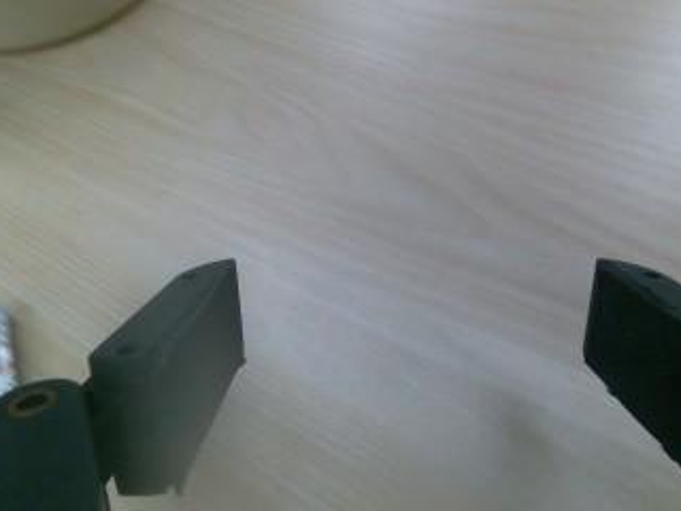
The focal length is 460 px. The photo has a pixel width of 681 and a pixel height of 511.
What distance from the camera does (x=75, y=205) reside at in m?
0.183

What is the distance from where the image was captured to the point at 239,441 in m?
0.133

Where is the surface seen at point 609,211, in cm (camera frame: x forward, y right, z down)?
(15.9, 9.7, -1.6)

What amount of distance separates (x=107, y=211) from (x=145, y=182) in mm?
18

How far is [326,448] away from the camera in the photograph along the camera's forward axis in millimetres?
129

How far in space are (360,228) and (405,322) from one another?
1.53 inches

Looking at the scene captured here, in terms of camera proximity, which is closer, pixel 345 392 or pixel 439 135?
pixel 345 392

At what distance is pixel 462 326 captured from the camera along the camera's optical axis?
14.3 centimetres

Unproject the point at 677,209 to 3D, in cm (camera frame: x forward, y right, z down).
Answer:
(15.7, 12.2, -1.6)

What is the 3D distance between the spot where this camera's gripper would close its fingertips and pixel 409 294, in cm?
4.0

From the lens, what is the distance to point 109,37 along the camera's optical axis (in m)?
0.238

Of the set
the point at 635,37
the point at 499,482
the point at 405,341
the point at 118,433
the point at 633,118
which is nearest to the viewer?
the point at 118,433

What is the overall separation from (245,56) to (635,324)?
0.202m

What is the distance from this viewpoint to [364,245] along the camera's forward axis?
16.2cm

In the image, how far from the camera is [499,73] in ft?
0.659

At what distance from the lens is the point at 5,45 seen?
0.774 feet

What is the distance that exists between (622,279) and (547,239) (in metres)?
0.076

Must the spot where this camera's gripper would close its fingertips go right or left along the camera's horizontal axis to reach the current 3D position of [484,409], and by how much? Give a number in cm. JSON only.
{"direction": "right", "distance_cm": 2.4}

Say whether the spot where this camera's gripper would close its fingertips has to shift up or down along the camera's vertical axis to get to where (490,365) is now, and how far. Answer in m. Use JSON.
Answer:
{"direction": "down", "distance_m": 0.025}

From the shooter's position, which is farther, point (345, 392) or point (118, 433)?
point (345, 392)

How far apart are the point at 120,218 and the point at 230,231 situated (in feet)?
0.143

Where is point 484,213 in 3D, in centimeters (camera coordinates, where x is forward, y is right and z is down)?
(16.4, 5.2, -1.5)

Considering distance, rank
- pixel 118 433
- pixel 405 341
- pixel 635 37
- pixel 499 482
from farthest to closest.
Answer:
pixel 635 37 → pixel 405 341 → pixel 499 482 → pixel 118 433

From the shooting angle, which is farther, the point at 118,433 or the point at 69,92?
the point at 69,92

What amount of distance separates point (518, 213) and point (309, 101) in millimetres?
101

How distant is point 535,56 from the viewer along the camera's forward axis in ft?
0.670

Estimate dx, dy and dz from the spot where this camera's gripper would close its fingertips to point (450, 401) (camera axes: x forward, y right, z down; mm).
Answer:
(21, 15, 34)
